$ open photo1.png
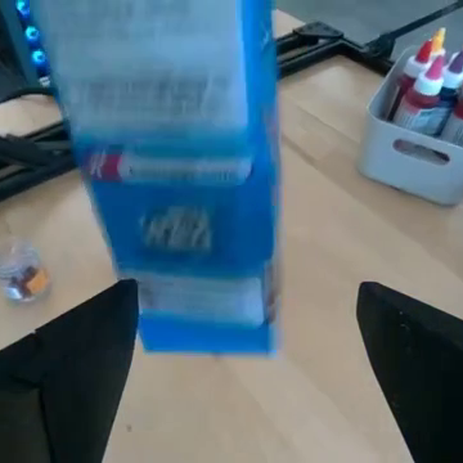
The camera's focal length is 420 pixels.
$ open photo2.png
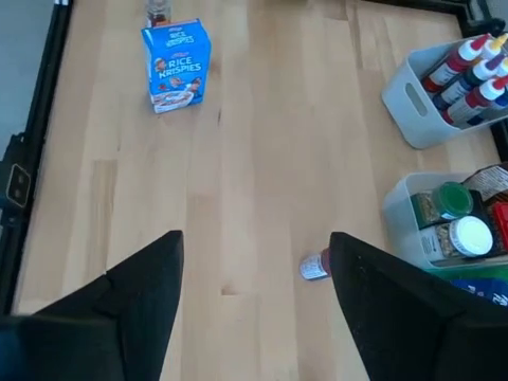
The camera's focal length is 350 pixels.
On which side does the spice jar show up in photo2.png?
right
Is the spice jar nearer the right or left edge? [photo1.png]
left
